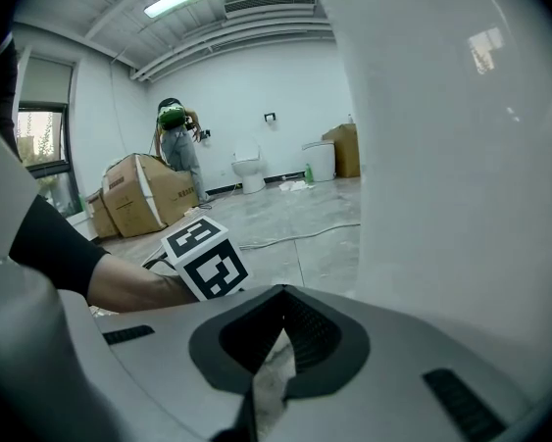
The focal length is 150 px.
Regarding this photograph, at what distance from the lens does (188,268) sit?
122 millimetres

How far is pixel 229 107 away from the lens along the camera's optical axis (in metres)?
1.971

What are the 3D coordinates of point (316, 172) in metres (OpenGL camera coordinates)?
(0.476, 0.571, -1.670)

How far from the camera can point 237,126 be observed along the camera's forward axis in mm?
2099

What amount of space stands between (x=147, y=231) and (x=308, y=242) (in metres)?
1.335

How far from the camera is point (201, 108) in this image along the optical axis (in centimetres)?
195.9

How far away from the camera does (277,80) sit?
5.881 ft

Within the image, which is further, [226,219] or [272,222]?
[226,219]

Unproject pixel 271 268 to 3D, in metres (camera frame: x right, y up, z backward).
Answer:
(-0.016, -0.147, -0.452)

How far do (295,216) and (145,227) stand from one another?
1.242 meters

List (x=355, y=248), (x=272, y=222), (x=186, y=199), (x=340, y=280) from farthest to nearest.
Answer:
(x=186, y=199) > (x=272, y=222) > (x=355, y=248) > (x=340, y=280)

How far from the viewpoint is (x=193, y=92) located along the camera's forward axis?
1.840 metres

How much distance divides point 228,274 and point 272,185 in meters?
1.967

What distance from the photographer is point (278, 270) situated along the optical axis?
0.438 m

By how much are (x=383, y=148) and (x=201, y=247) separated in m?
0.174

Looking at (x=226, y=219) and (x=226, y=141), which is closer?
(x=226, y=219)

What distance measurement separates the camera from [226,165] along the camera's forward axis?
2346 mm

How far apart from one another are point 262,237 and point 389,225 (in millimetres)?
576

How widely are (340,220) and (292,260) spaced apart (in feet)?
1.108

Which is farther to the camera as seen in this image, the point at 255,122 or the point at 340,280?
the point at 255,122

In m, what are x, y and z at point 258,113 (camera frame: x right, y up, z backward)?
(-0.292, 1.696, -2.011)

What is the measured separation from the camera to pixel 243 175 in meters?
1.750

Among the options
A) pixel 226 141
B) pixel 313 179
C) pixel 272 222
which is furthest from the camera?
pixel 226 141
